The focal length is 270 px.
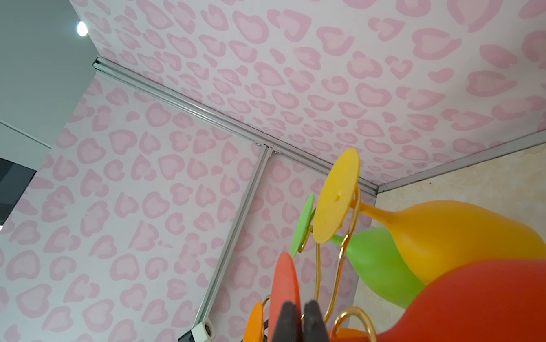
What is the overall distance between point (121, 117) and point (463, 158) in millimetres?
926

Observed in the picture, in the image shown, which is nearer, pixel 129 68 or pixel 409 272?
pixel 409 272

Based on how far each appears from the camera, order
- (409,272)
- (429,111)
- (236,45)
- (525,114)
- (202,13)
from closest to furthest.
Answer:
1. (409,272)
2. (525,114)
3. (429,111)
4. (202,13)
5. (236,45)

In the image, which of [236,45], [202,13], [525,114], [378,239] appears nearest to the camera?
[378,239]

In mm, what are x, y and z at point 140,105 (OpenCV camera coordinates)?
(-403, -190, 877)

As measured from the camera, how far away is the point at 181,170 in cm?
86.1

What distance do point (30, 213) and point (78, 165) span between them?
0.505ft

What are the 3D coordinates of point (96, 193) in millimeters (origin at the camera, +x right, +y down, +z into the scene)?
(-488, 57, 815)

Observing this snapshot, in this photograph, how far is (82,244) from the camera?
786 millimetres

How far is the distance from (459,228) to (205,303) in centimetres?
72.6

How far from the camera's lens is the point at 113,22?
679 mm

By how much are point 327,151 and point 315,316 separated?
0.771 meters

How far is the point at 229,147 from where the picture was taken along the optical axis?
0.897m

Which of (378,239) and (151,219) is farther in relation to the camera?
(151,219)

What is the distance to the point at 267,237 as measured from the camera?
865 millimetres

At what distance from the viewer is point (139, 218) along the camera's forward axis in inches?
32.24

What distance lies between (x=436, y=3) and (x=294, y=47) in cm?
24.8

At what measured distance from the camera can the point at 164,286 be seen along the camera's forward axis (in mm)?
795

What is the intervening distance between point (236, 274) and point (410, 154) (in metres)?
0.582

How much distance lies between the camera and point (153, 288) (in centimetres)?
79.0

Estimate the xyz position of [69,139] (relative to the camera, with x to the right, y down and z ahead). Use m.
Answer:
(-0.570, -0.084, 0.829)

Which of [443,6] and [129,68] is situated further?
[129,68]

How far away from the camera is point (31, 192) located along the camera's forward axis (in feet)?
2.595
